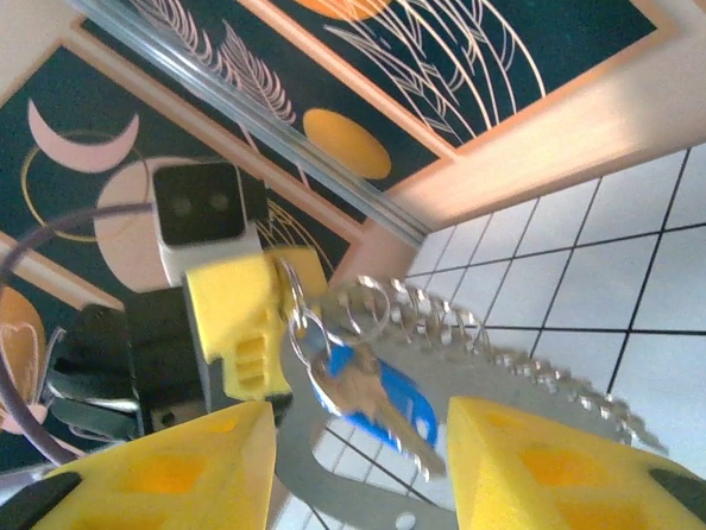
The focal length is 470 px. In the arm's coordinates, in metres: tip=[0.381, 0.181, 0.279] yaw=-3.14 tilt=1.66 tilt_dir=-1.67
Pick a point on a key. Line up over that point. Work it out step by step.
Key: pixel (357, 390)
Spot straight below the gripper: below the image
Error right in the image: about -0.018 m
Error up in the image: about 0.040 m
Image right, in the arm's axes = (cos(yaw), sin(yaw)) = (cos(-3.14), sin(-3.14)) = (-1.000, -0.002)
Image up, in the arm's axes = (-sin(yaw), cos(yaw)) = (0.002, -1.000)
Move = error right * image right + error up * image up = -0.018 * (-1.000, -0.002) + 0.040 * (0.002, -1.000) = (0.018, -0.040) m
Target = tip + move = (0.381, 0.181) + (0.018, -0.040) = (0.399, 0.141) m
Distance to move = sqrt(0.018^2 + (-0.040)^2) = 0.044 m
Lined up before the move (within 0.02 m)? 0.044 >= 0.02, so no
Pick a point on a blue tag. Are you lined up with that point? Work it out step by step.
Blue tag: pixel (404, 396)
Spot straight below the gripper: below the image
Error right in the image: about -0.014 m
Error up in the image: about 0.047 m
Image right, in the arm's axes = (cos(yaw), sin(yaw)) = (cos(-3.14), sin(-3.14)) = (-1.000, -0.002)
Image up, in the arm's axes = (-sin(yaw), cos(yaw)) = (0.002, -1.000)
Move = error right * image right + error up * image up = -0.014 * (-1.000, -0.002) + 0.047 * (0.002, -1.000) = (0.014, -0.047) m
Target = tip + move = (0.381, 0.181) + (0.014, -0.047) = (0.395, 0.134) m
Distance to move = sqrt(0.014^2 + (-0.047)^2) = 0.049 m
Lined up (within 0.02 m)? 0.049 >= 0.02, so no
